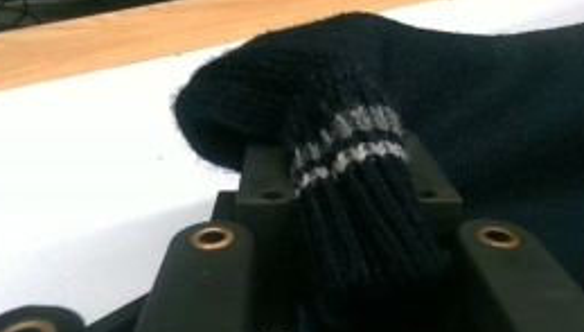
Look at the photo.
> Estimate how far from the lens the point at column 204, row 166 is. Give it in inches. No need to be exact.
Roughly 10 in from the viewpoint.
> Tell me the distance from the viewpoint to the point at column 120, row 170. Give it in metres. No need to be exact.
Close to 0.24 m.
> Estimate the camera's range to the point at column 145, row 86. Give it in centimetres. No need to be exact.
About 28 cm.
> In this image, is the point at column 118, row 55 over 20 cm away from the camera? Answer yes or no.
Yes.
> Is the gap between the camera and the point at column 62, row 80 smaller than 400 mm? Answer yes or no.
Yes.
